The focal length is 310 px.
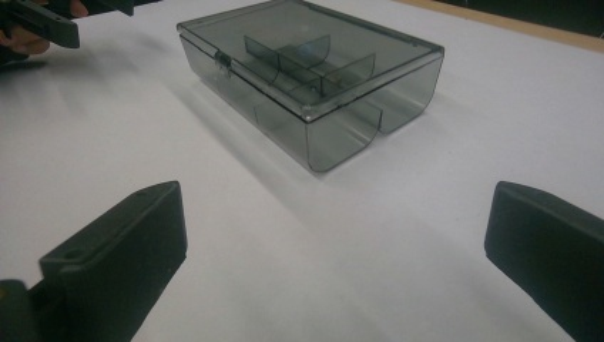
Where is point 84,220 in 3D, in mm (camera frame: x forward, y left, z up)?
(181, 128, -29)

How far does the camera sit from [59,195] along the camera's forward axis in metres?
0.20

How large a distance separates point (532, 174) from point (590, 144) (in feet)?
0.19

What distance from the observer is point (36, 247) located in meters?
0.17

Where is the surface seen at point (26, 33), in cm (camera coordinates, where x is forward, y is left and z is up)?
(29.4, 26.3, 13.1)

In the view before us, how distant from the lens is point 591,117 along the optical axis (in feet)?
0.74

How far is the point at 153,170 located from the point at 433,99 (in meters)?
0.22

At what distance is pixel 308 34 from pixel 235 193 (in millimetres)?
206

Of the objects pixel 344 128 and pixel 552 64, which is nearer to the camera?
pixel 344 128

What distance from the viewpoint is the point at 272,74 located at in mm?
285

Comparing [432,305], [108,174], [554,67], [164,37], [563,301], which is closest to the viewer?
[563,301]

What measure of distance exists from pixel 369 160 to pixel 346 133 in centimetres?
2.9

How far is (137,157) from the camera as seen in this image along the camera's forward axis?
0.724 feet

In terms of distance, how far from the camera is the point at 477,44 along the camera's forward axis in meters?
0.32

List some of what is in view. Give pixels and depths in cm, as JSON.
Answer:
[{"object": "small latch", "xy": [222, 60], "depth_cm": 21.3}]

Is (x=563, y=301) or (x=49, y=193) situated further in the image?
(x=49, y=193)

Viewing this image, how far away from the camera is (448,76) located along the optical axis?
0.28 metres

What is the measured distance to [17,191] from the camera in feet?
0.66
